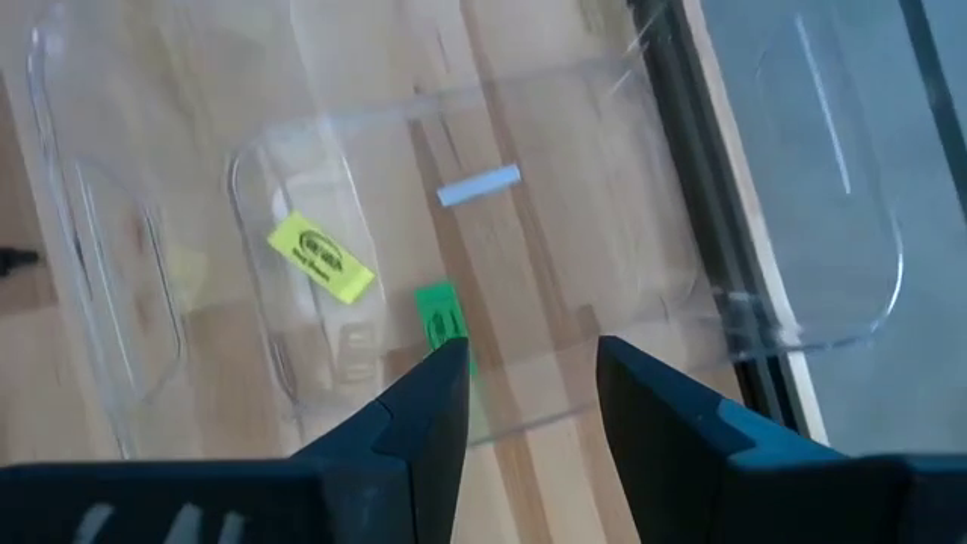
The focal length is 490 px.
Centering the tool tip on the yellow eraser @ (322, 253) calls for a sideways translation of 9 centimetres to the left.
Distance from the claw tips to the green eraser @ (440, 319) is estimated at 14 centimetres.
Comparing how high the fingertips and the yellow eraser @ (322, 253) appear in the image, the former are lower.
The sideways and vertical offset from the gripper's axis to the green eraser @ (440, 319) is 4 centimetres to the left and 5 centimetres down.
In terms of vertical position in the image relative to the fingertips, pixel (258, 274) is further up.
